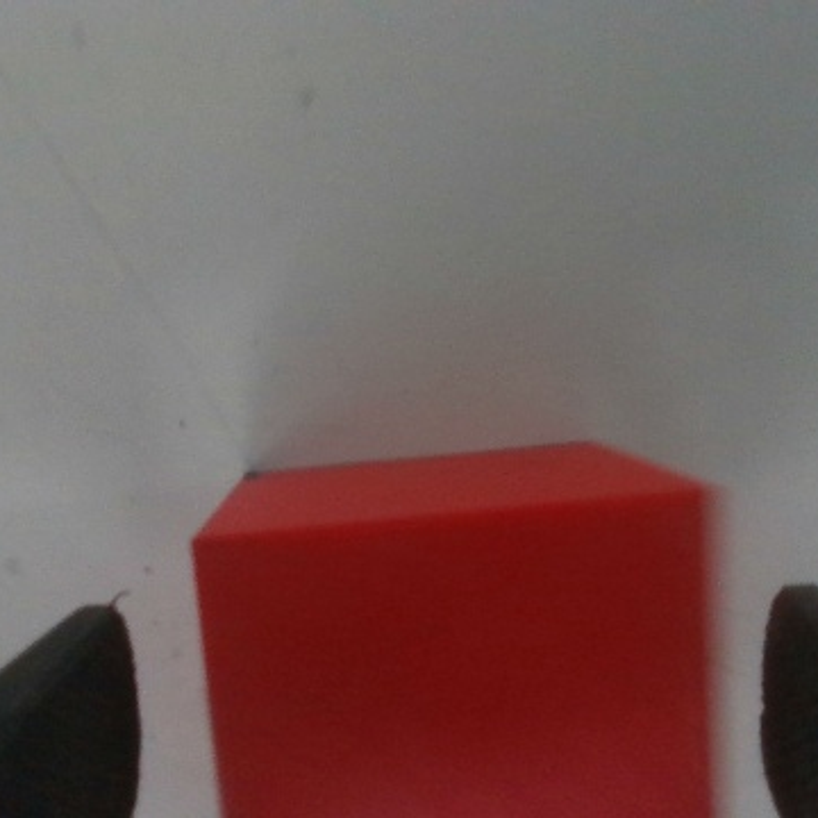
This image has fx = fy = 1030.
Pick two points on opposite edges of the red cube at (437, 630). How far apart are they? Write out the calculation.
Real span ≈ 6.1 cm
Edge pixels: (203, 630), (712, 630)
Span in pixels = 712 − 203 = 509 px
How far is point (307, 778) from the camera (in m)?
0.111
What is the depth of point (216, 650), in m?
0.110
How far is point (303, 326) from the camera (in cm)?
14.7
